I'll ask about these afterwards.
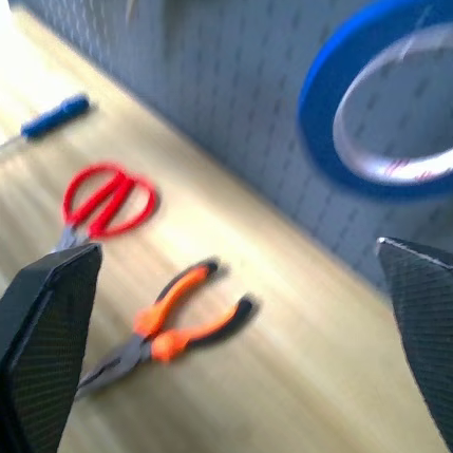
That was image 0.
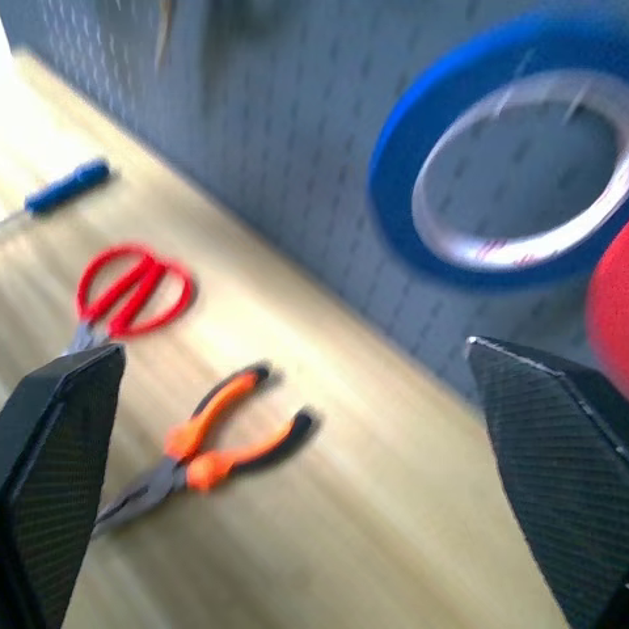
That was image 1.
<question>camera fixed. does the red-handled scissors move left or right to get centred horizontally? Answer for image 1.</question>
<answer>Right</answer>
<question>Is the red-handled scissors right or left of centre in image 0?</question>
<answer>Left</answer>
